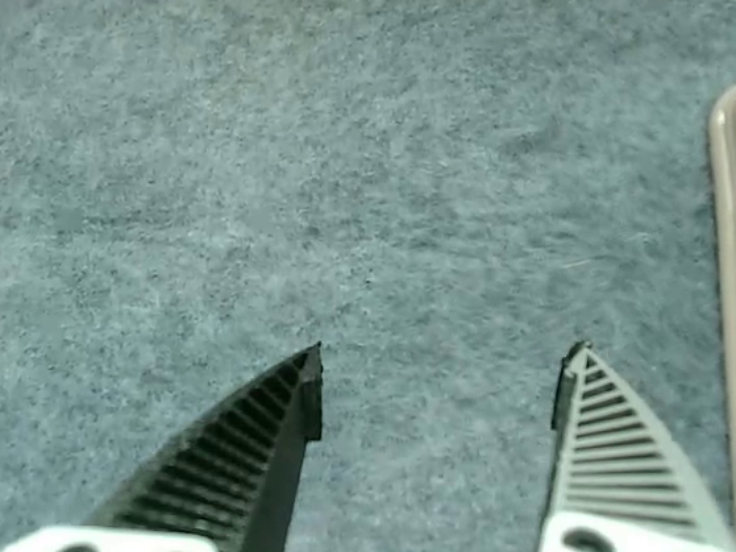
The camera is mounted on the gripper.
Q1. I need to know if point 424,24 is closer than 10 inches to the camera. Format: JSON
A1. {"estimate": true}

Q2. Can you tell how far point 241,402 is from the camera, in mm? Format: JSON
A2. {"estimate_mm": 107}

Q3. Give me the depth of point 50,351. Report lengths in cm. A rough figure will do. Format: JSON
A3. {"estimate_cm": 18}

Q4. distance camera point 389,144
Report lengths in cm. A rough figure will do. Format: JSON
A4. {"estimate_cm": 19}

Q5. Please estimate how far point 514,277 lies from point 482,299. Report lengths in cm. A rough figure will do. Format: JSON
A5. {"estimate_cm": 1}

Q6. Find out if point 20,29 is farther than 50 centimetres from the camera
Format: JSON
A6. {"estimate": false}

